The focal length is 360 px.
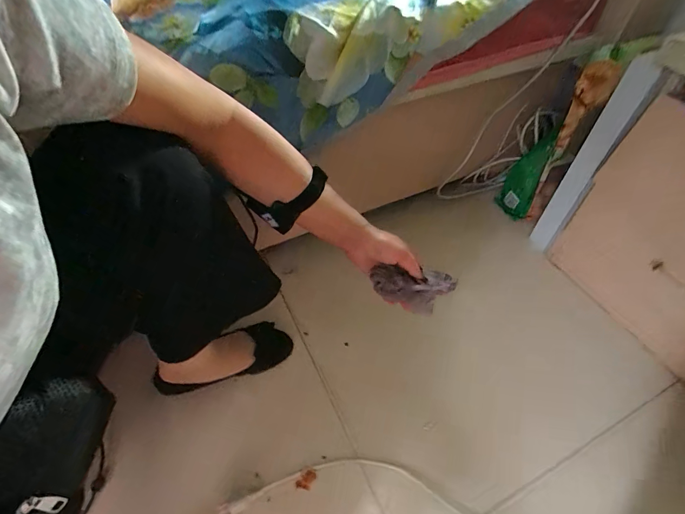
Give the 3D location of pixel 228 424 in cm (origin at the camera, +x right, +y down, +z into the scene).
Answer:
(-19.4, 28.4, 61.2)

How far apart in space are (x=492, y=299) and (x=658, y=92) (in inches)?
21.67

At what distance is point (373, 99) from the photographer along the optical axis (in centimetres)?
56.4

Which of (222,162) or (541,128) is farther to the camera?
(541,128)

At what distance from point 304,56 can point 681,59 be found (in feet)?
1.667

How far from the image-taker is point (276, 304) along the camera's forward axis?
69.1 centimetres

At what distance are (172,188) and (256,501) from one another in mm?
463

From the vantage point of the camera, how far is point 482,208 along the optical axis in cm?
89.7

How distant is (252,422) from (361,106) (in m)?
0.550

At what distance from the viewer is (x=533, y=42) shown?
1.998ft

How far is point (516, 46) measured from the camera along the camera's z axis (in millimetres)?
608

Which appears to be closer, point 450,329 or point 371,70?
point 371,70

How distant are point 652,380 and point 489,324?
342mm

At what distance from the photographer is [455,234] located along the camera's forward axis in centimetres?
94.7

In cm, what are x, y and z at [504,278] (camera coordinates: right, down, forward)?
(40.5, 5.5, 90.2)

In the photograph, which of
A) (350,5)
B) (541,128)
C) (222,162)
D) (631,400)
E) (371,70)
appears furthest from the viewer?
(541,128)

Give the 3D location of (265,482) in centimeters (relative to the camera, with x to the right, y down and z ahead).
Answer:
(-11.8, 34.7, 55.3)

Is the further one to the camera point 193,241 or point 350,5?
point 350,5

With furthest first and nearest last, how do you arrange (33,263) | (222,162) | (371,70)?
(371,70) > (222,162) > (33,263)

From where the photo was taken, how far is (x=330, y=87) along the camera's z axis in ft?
1.664

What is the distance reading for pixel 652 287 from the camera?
0.626 metres

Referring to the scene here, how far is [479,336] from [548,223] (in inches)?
13.79

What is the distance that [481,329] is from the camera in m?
0.963
